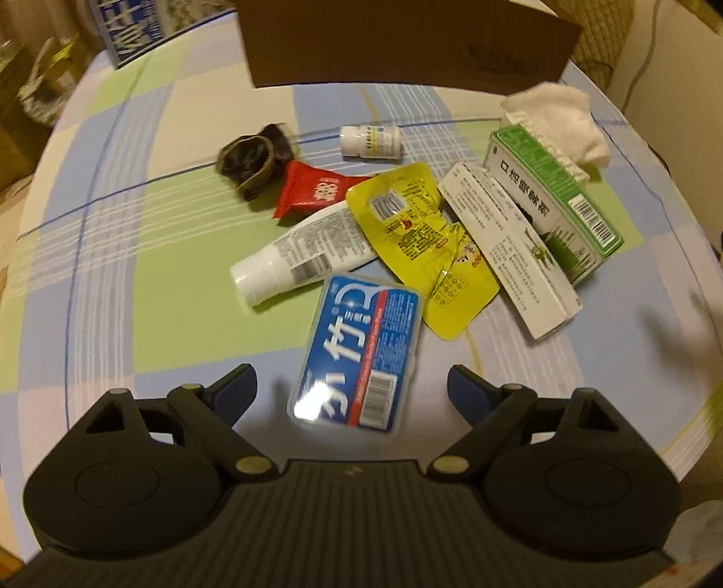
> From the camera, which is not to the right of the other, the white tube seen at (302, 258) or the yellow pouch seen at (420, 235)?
The white tube
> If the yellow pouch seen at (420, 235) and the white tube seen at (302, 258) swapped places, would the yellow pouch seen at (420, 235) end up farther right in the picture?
No
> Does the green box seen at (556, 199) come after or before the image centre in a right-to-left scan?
Before
